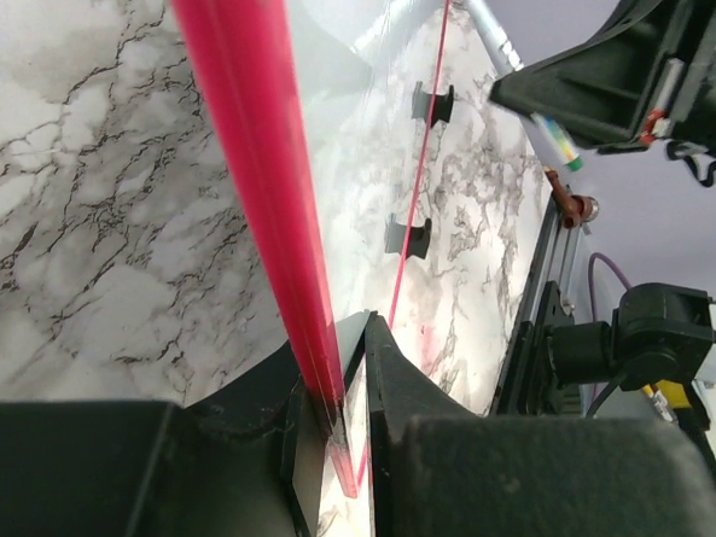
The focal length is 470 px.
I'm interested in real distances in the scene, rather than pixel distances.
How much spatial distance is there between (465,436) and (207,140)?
9.52 inches

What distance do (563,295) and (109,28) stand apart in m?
0.529

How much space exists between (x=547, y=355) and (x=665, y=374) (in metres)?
0.106

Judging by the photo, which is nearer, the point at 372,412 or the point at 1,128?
the point at 372,412

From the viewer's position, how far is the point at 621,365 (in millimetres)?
445

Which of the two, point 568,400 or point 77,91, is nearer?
point 77,91

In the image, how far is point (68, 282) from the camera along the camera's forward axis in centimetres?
18.1

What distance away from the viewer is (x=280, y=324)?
0.833 ft

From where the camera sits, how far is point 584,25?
569 millimetres

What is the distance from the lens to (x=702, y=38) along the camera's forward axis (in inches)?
10.16

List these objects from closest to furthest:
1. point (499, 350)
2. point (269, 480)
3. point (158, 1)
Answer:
point (269, 480) → point (158, 1) → point (499, 350)

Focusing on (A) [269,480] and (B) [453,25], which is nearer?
(A) [269,480]

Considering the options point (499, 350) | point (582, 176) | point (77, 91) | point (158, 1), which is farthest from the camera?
point (582, 176)

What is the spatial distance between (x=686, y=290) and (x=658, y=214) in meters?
0.288

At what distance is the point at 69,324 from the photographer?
0.179 meters

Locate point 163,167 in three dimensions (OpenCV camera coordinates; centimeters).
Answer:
(-9.2, -4.8, 22.3)

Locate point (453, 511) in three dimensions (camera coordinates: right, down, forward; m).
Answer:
(0.006, 0.016, 0.030)

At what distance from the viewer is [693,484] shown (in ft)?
0.102

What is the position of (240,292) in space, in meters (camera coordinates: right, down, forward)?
(-0.059, 0.012, 0.240)

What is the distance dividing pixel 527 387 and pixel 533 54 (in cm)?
43.0

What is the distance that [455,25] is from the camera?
0.543 meters

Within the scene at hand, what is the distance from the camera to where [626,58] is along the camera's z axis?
0.269m

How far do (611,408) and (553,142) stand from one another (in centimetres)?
48.9
